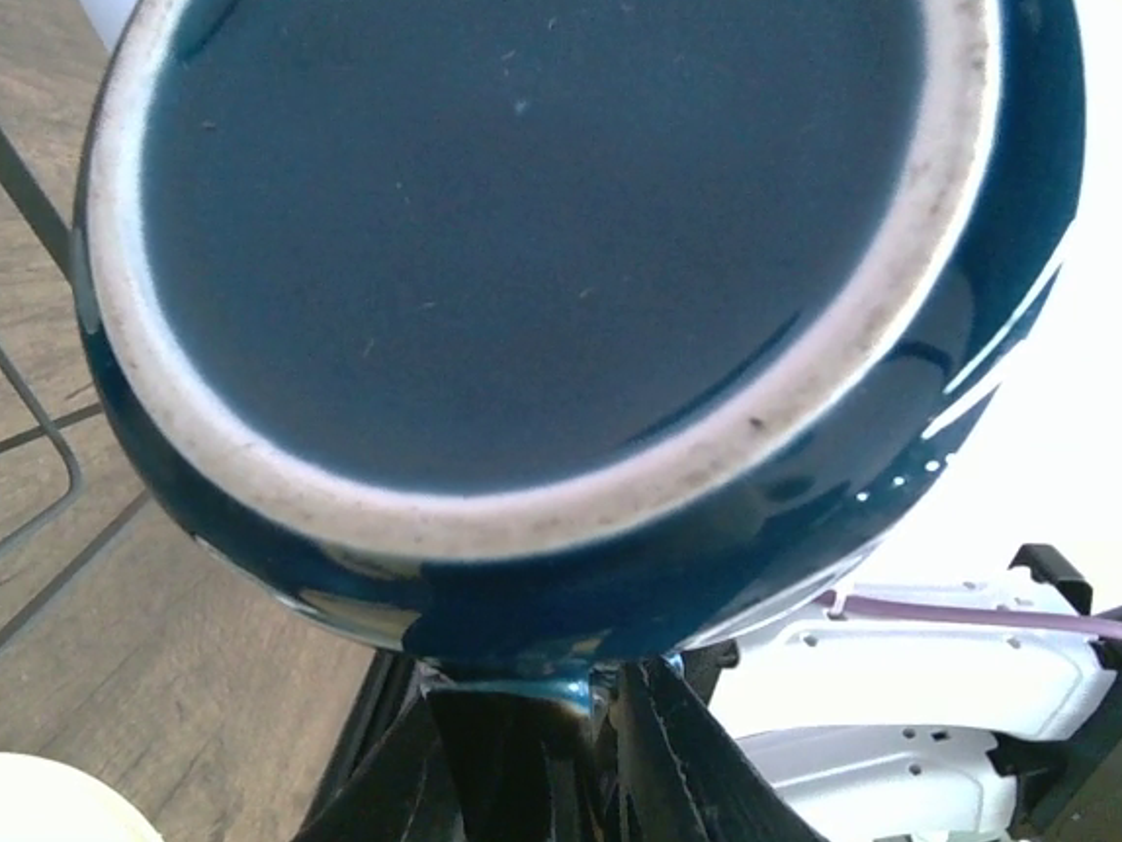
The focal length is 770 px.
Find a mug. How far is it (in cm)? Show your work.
Pixel: (548, 299)
Endpoints: (77, 313), (1036, 313)
Span in the image = 1036 − 77 = 959 px
Physical span ≈ 9.5 cm
Depth = focal length × physical span / span in the image = 770 × 9.5 / 959 = 7.6 cm
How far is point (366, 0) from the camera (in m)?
0.089
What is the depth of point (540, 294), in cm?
7.4
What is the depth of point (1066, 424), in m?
0.644
